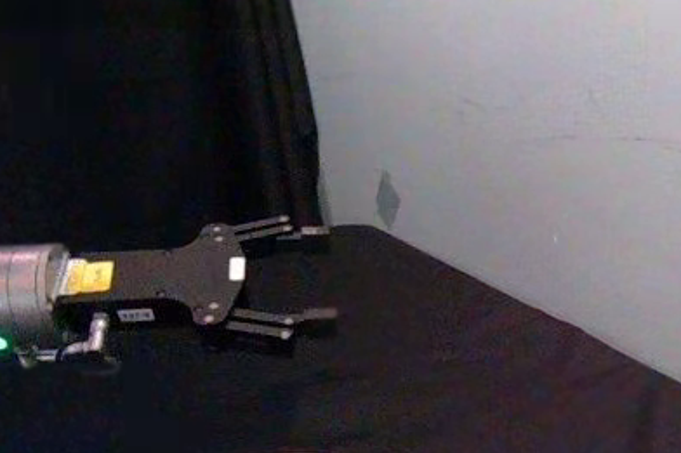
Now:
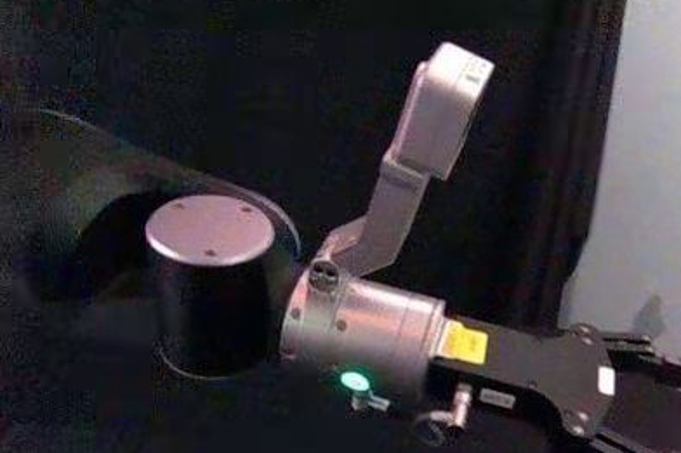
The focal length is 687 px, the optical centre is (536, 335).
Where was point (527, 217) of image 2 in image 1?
[248, 129]
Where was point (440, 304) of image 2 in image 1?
[48, 250]
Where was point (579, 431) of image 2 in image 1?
[209, 320]
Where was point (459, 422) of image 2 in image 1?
[96, 347]
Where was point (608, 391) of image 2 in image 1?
[239, 277]
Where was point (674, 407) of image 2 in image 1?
[419, 268]
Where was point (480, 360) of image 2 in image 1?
[106, 286]
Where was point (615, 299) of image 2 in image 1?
[357, 184]
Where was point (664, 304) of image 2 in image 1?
[392, 177]
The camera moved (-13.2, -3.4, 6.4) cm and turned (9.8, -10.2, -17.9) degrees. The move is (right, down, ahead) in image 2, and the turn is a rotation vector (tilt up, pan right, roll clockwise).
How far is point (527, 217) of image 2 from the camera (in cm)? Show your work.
Same point in image 1: (248, 129)
Lens distortion: small
With the camera's turn undone = (248, 129) rotated by (-9.8, 10.2, 17.9) degrees = (442, 204)
Shift in x = 442 − 527 = -85 px
Pixels from centre = 442 − 536 = -94 px
Depth = (focal length × move right − pixels from centre × move ahead) / shift = (687 × (-13.2) − (-94) × 6.4) / (-85) = (-9068.4 − (-601.6)) / (-85) = -8466.8 / (-85) = 99.6 cm
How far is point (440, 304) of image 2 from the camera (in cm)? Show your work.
Same point in image 1: (48, 250)
Lens distortion: small
With the camera's turn undone = (48, 250) rotated by (-9.8, 10.2, 17.9) degrees = (245, 257)
Shift in x = 245 − 440 = -195 px
Pixels from centre = 245 − 536 = -291 px
Depth = (focal length × move right − pixels from centre × move ahead) / shift = (687 × (-13.2) − (-291) × 6.4) / (-195) = (-9068.4 − (-1862.4)) / (-195) = -7206 / (-195) = 37.0 cm
